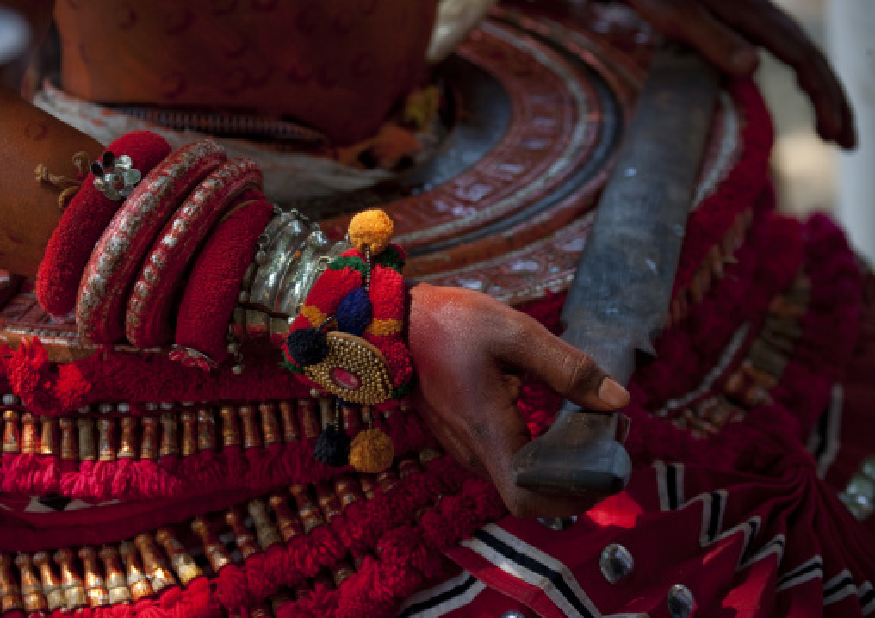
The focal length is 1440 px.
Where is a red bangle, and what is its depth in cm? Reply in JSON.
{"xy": [136, 238], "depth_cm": 80.0}
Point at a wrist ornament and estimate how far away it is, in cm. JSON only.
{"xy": [355, 338], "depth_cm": 79.6}
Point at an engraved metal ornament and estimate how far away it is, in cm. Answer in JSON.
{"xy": [352, 370], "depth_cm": 80.7}
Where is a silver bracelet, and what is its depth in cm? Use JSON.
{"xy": [281, 276], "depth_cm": 83.3}
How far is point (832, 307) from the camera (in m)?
1.203
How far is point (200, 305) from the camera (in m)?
0.811
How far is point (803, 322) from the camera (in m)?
1.180
